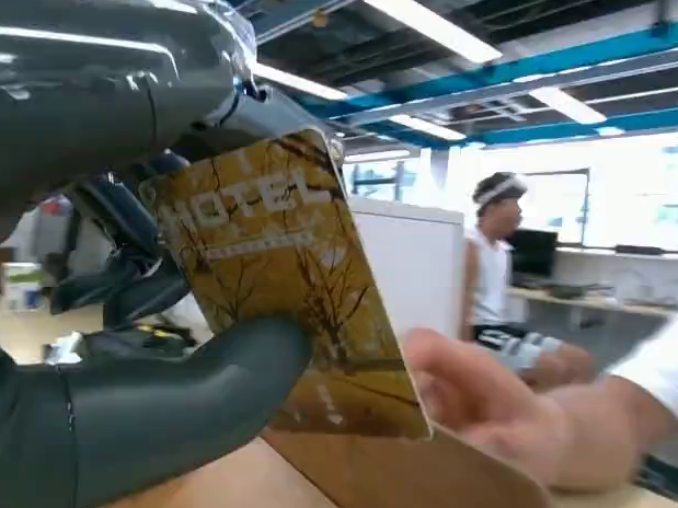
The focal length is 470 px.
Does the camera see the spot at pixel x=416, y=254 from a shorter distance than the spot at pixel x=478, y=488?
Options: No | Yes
No
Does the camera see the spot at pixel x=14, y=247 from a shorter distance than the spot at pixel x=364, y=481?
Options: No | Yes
No
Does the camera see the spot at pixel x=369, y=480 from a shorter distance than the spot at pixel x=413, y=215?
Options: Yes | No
Yes
